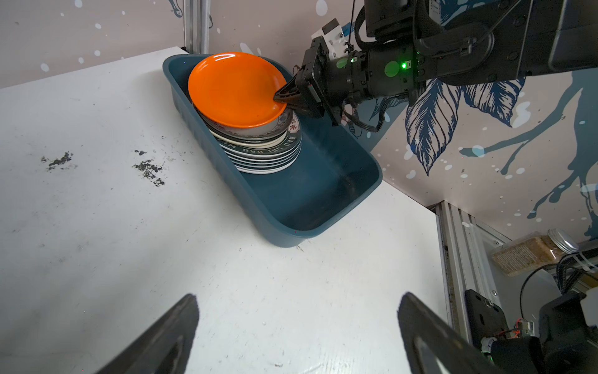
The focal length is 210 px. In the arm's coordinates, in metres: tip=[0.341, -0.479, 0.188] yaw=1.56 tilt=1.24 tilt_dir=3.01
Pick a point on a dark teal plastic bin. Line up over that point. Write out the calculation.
Dark teal plastic bin: pixel (307, 194)
Spot straight below the gripper: (238, 353)
Gap right in the picture ≈ 0.081 m
Gap up in the picture ≈ 0.209 m
Picture right, in the arm's axes = (cos(yaw), sin(yaw)) = (cos(1.56), sin(1.56)) = (0.011, 1.000)
Picture up, in the arm's axes = (-sin(yaw), cos(yaw)) = (-1.000, 0.011)
Move = gap right * picture right + gap up * picture up = 0.081 * (0.011, 1.000) + 0.209 * (-1.000, 0.011) = (-0.208, 0.083) m
Target = tip + move = (0.341, -0.479) + (-0.208, 0.083) = (0.133, -0.396) m
Length of the move = sqrt((-0.208)^2 + 0.083^2) = 0.224 m
Lined up to begin with (within 0.02 m)? 0.224 >= 0.02, so no
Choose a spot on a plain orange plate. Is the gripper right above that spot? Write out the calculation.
Plain orange plate: pixel (233, 90)
Spot straight below the gripper: (238, 353)
Gap right in the picture ≈ -0.078 m
Gap up in the picture ≈ 0.314 m
Picture right, in the arm's axes = (cos(yaw), sin(yaw)) = (cos(1.56), sin(1.56)) = (0.011, 1.000)
Picture up, in the arm's axes = (-sin(yaw), cos(yaw)) = (-1.000, 0.011)
Move = gap right * picture right + gap up * picture up = -0.078 * (0.011, 1.000) + 0.314 * (-1.000, 0.011) = (-0.315, -0.075) m
Target = tip + move = (0.341, -0.479) + (-0.315, -0.075) = (0.026, -0.554) m
Length of the move = sqrt((-0.315)^2 + (-0.075)^2) = 0.324 m
Lined up (within 0.02 m)? 0.324 >= 0.02, so no
